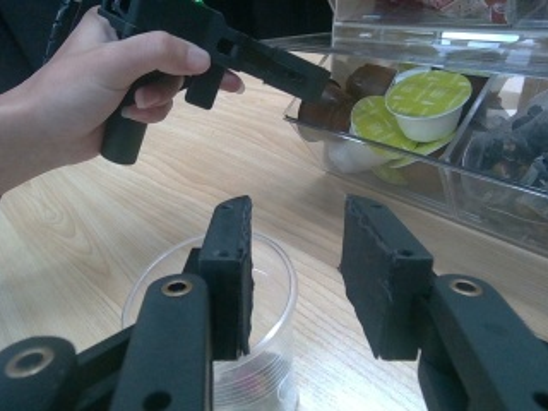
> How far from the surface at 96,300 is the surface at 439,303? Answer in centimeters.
27.6 cm
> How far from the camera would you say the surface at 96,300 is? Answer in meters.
0.282 m
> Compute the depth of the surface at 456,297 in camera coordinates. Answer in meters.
0.068 m
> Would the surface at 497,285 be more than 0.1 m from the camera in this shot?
yes
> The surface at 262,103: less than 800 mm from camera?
yes
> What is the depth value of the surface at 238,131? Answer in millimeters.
468 mm
